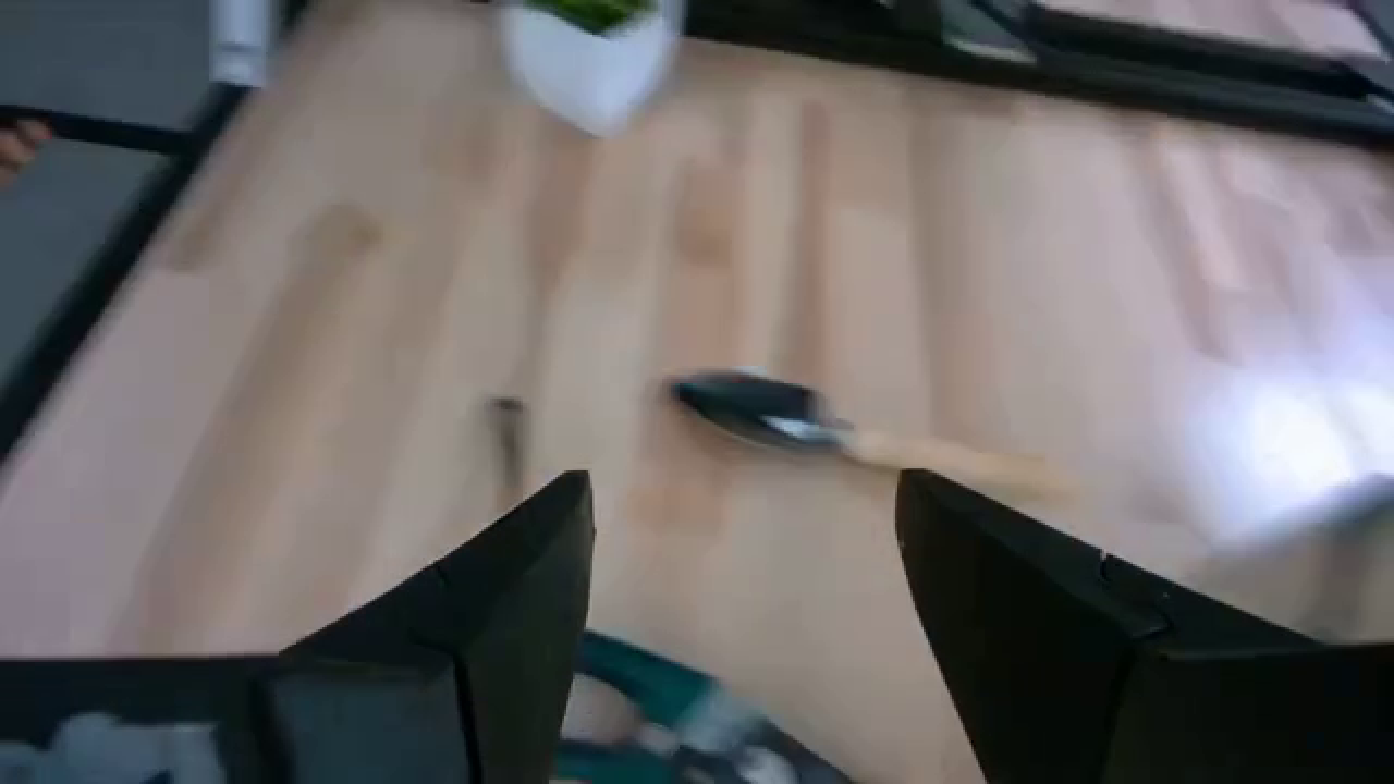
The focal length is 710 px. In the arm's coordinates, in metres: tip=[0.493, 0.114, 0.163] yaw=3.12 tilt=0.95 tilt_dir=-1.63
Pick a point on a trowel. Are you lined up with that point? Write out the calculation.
Trowel: at (839, 436)
Where the gripper would land if it went straight down: (695, 698)
Gap right in the image ≈ 0.063 m
Gap up in the image ≈ 0.108 m
Image right, in the arm's axes = (cos(yaw), sin(yaw)) = (cos(3.12), sin(3.12)) = (-1.000, 0.022)
Image up, in the arm's axes = (-sin(yaw), cos(yaw)) = (-0.022, -1.000)
Move = gap right × image right + gap up × image up = 0.063 × (-1.000, 0.022) + 0.108 × (-0.022, -1.000) = (-0.065, -0.107) m
Goal = tip + move = (0.493, 0.114) + (-0.065, -0.107) = (0.428, 0.007) m
Length of the move = √((-0.065)² + (-0.107)²) = 0.125 m
Lined up (within 0.02 m)? 0.125 ≥ 0.02, so no
